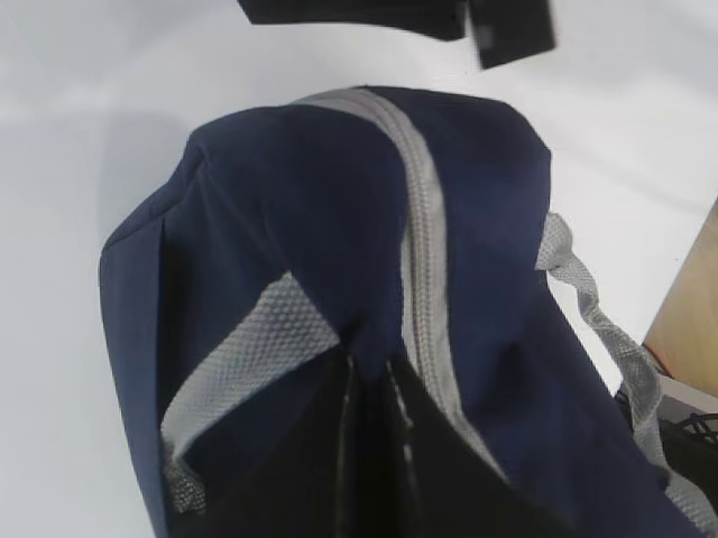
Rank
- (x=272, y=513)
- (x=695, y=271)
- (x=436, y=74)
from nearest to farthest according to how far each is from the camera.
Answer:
(x=272, y=513) → (x=436, y=74) → (x=695, y=271)

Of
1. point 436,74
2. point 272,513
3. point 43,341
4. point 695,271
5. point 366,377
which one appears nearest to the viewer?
point 272,513

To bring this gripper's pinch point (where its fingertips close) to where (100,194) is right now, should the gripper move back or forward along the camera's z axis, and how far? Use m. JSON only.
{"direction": "forward", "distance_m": 0.195}

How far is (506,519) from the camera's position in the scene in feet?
0.21

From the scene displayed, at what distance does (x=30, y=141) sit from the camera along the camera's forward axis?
314 mm

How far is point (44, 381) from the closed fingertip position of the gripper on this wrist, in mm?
250

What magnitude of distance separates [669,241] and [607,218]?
4.8 cm

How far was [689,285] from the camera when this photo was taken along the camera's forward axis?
4.059 ft

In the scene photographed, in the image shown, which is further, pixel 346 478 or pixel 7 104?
pixel 7 104

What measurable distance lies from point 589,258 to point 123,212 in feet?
0.95

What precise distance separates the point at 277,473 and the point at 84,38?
0.33 meters

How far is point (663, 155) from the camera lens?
1.267 feet

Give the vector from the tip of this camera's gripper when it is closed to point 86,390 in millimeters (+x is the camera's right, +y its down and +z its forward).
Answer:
(-149, 44, 180)

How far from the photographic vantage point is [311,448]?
81 millimetres

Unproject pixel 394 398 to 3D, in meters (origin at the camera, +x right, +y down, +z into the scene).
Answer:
(0.006, 0.026, 0.096)

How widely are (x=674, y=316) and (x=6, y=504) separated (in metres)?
1.28

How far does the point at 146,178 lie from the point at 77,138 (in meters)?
0.04

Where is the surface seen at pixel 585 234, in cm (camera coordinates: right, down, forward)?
(15.0, -1.0, 36.7)

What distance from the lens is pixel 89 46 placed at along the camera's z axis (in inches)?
12.86

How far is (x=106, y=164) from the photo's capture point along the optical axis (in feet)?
1.04

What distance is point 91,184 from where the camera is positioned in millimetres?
315

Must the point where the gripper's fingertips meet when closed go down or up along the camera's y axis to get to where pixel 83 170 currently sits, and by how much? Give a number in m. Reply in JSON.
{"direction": "up", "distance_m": 0.077}

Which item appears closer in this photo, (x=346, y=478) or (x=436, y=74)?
(x=346, y=478)

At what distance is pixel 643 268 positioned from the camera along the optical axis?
373 millimetres

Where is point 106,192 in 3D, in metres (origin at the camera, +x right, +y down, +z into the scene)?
(-0.144, -0.033, 0.316)

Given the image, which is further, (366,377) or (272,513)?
(366,377)

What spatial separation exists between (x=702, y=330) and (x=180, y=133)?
4.183 feet
